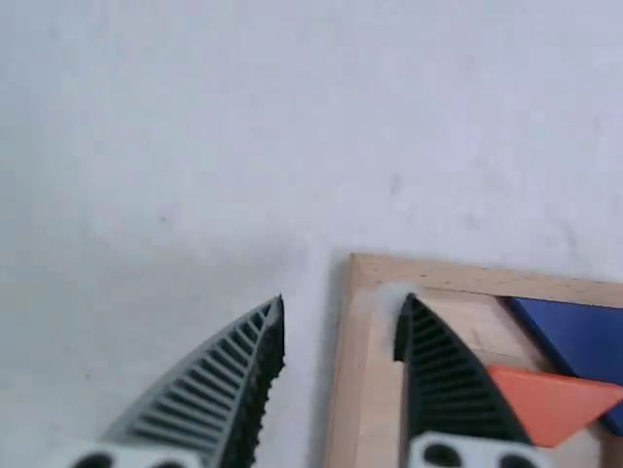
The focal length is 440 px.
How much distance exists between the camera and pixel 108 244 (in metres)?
0.165

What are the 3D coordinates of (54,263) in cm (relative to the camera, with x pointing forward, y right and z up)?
(16.2, -9.4, -1.1)

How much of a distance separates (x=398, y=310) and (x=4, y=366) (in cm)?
14.5

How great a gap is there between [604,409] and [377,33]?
16.9cm

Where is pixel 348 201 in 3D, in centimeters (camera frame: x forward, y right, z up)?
(17.3, 1.4, 1.3)

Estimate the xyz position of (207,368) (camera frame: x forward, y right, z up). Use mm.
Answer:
(97, -23, -29)

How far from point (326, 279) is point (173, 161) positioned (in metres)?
0.075

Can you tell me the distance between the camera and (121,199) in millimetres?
167

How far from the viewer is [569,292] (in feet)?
0.572

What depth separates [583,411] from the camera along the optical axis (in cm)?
15.9

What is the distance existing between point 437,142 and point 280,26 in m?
0.080

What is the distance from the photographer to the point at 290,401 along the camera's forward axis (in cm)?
16.2

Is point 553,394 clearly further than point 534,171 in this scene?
No

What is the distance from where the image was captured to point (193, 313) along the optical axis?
164 millimetres

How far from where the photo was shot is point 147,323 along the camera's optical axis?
0.531 ft

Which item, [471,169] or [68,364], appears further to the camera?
[471,169]

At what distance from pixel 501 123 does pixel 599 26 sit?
66 millimetres

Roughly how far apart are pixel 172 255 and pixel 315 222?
56 mm

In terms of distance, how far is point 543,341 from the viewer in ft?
0.553

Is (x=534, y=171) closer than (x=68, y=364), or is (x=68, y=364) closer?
(x=68, y=364)

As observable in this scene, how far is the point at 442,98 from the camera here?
0.182 metres
